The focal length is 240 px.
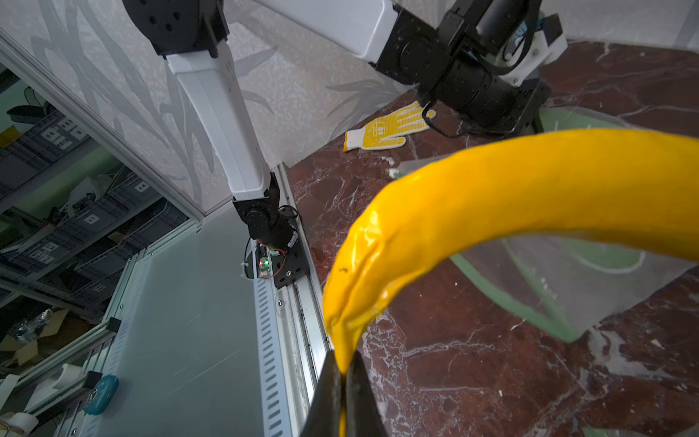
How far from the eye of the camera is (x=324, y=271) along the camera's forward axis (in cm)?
44.2

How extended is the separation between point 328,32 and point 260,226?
0.287 meters

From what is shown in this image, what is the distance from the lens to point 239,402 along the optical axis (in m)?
0.358

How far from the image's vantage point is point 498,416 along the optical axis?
0.799 feet

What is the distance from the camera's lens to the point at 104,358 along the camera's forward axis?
1.798ft

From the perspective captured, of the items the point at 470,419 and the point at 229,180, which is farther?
the point at 229,180

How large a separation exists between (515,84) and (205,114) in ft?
1.320

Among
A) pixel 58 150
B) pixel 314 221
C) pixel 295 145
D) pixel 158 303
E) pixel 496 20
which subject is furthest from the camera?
pixel 58 150

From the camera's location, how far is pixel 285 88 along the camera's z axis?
0.651 m

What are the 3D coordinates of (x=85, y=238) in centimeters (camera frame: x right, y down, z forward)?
(-189.8, 12.5, 181.9)

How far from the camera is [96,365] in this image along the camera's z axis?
545mm

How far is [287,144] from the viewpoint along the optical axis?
73.2 centimetres

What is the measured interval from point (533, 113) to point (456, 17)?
0.495 ft

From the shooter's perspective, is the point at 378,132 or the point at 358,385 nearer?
the point at 358,385

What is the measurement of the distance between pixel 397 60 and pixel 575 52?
505 millimetres

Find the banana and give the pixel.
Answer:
[492,204]

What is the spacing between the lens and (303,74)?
646 mm

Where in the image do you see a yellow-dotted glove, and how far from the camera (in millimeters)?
(386, 131), 612 millimeters

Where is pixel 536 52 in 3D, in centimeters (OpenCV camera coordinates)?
(25.5, -20.4, 32.0)
